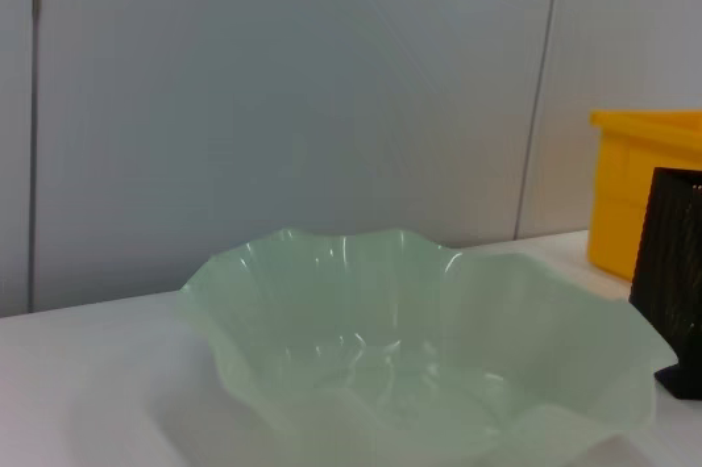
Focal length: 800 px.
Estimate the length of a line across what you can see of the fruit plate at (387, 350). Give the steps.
Real size: about 20.2 cm
Edges: (212, 349), (673, 354)
Size in pixels = sqrt((673 - 212)^2 + (354 - 349)^2) = 461 px
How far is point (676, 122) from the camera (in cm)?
64.0
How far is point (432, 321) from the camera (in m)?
0.46
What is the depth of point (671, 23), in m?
0.73
